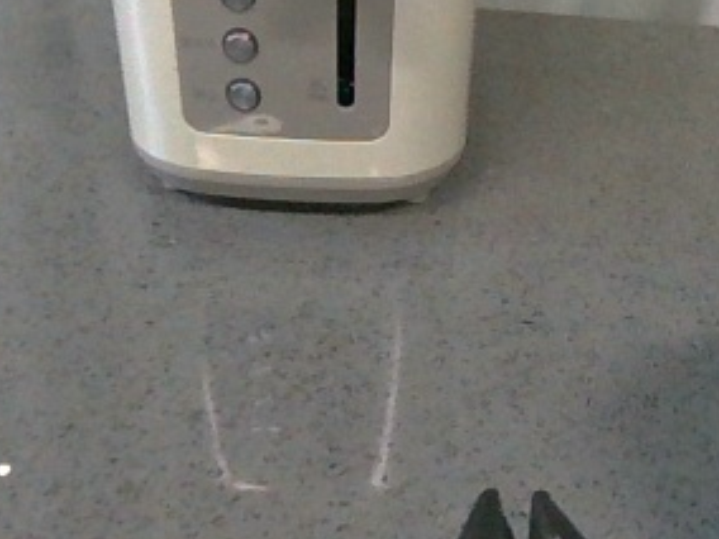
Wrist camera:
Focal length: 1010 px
Question: Please tell me the depth of the point at column 677, row 368 as seen from the camera. Roughly is fine.
Answer: Around 0.37 m.

Question: How long would a straight line from the point at column 241, row 373 to the point at column 677, row 368 be? Roughly is fine.
Answer: Just about 0.16 m.

Question: Who is nearer to the camera, the point at column 241, row 373 or the point at column 353, row 185?
Answer: The nearer one is the point at column 241, row 373.

Question: Give me the range from the camera to the point at column 370, row 1. Roughly is fine.
Answer: Roughly 0.38 m from the viewpoint.

Question: Check whether the distance from the camera to the point at column 431, row 59 is below 0.9 m. Answer yes or no.
Answer: Yes.

Question: Range to the point at column 636, row 380? Roughly is fine.
Answer: It's about 0.37 m away.

Question: Work out how far the point at column 332, row 287 is from the camera's viewpoint. Roughly is fine.
Answer: 0.41 m.

